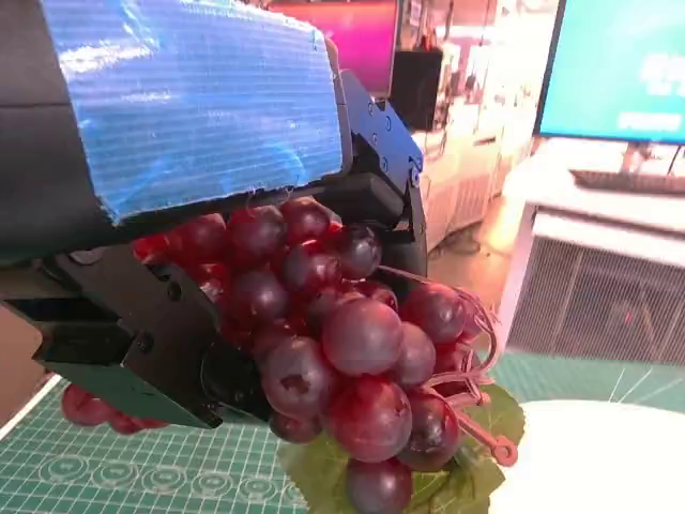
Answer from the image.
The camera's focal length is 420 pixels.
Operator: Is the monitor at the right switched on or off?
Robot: Switched on
Operator: Can you tell how far the bright screen at (621, 64) is from the camera? Round it.
Robot: 103 cm
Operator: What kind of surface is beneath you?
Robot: A green mat with white grid lines
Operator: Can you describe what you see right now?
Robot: My gripper, with blue tape on it, is at a bunch of dark red grapes with a green leaf, above a green gridded mat, with lit screens in the background.
